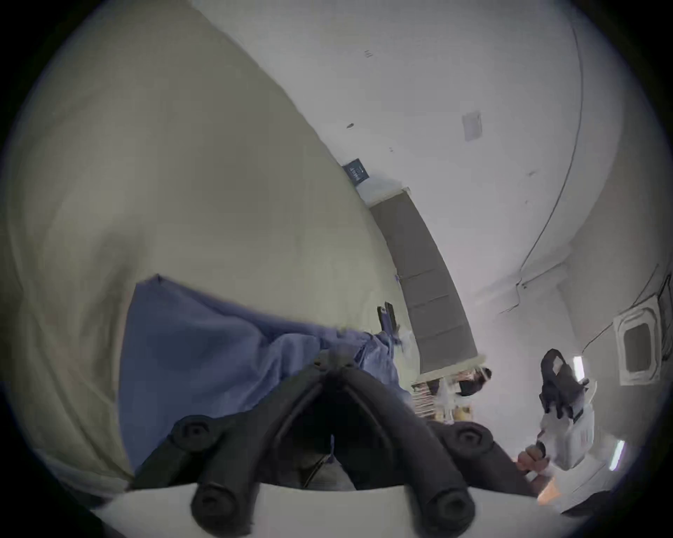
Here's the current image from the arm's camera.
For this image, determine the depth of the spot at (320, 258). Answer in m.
0.352 metres

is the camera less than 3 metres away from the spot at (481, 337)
No

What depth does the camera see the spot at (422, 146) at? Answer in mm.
1061 millimetres

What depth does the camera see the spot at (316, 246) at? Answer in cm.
35.7 centimetres

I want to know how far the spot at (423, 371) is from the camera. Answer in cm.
78.3 centimetres

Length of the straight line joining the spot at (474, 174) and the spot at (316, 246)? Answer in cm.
165.5 centimetres

